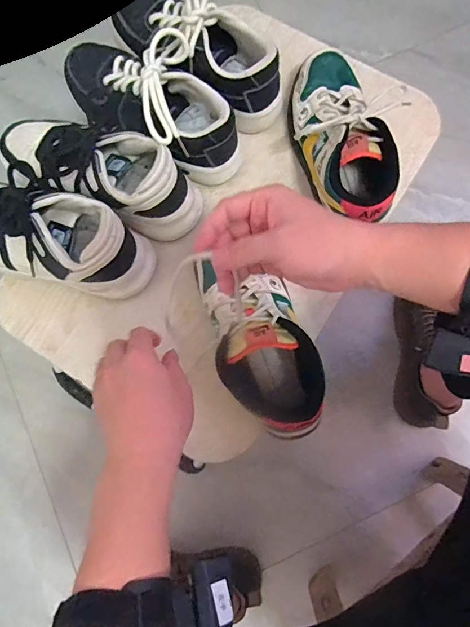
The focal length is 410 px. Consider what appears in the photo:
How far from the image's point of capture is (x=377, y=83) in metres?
0.610

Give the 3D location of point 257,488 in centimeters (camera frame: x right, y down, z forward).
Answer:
(4.1, 32.2, 75.0)

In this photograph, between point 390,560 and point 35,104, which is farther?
point 35,104

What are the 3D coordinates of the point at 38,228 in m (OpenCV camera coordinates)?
(-0.220, -0.095, 0.456)

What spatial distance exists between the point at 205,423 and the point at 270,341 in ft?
0.514

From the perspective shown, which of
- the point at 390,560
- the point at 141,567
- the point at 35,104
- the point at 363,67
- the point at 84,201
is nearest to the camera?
the point at 141,567

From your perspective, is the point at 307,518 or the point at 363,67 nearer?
the point at 363,67

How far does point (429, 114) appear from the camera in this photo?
23.24 inches

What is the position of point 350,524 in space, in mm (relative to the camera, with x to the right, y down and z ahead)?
(209, 380, 734)

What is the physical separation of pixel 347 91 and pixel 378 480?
2.128 feet

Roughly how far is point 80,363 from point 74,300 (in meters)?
0.083

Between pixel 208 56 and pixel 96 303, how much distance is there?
0.341 metres

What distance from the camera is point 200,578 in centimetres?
28.5

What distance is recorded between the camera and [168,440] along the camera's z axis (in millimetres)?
310

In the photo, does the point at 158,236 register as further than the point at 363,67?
No

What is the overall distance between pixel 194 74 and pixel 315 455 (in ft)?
2.153

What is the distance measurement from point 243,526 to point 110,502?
1.715 ft

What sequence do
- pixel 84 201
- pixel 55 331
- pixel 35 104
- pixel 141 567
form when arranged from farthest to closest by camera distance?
1. pixel 35 104
2. pixel 55 331
3. pixel 84 201
4. pixel 141 567

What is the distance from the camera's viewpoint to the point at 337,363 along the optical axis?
0.790 meters

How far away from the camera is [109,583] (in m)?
0.253

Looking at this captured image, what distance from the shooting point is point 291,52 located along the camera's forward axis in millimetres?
625

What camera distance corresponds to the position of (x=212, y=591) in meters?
0.280

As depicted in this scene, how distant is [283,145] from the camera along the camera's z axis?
0.594m
